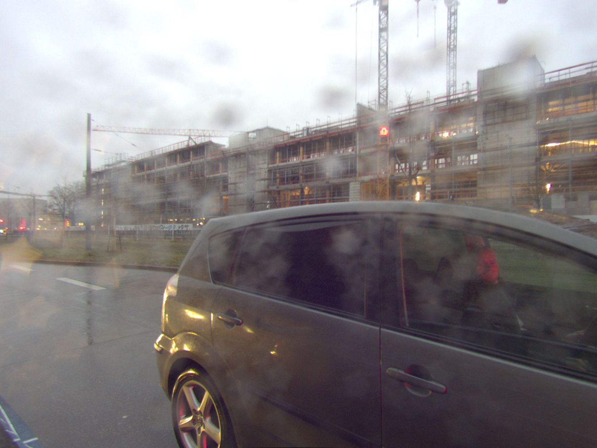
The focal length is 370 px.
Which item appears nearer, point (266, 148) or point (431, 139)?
point (431, 139)

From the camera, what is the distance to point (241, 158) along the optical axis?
70497 millimetres

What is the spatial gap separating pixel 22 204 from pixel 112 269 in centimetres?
3100

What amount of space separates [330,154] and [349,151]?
980 cm

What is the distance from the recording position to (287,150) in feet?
212

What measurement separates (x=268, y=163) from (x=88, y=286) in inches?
2267

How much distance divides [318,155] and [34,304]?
174 ft

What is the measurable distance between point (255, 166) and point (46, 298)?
6147cm

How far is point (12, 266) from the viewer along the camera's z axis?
14580 mm

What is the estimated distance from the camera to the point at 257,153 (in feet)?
220

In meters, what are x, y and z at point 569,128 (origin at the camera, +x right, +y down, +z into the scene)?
(28.00, -9.57, 38.66)

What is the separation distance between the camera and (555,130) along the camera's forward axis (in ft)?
119

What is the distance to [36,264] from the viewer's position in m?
15.4

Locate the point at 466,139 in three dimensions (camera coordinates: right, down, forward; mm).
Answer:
(19540, -9476, 43294)

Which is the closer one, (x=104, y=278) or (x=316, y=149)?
(x=104, y=278)

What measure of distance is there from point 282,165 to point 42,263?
164ft

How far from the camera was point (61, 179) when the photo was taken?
98.8 feet

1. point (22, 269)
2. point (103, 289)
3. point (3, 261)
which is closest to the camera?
point (103, 289)

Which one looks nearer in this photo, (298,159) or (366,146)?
(366,146)

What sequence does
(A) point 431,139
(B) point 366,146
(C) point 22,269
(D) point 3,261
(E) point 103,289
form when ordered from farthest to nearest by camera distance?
1. (B) point 366,146
2. (D) point 3,261
3. (C) point 22,269
4. (A) point 431,139
5. (E) point 103,289

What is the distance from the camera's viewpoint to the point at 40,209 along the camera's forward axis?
3743 cm

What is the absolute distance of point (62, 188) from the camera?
97.0ft

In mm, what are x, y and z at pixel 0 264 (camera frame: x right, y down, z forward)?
(-12445, 1652, 15450)
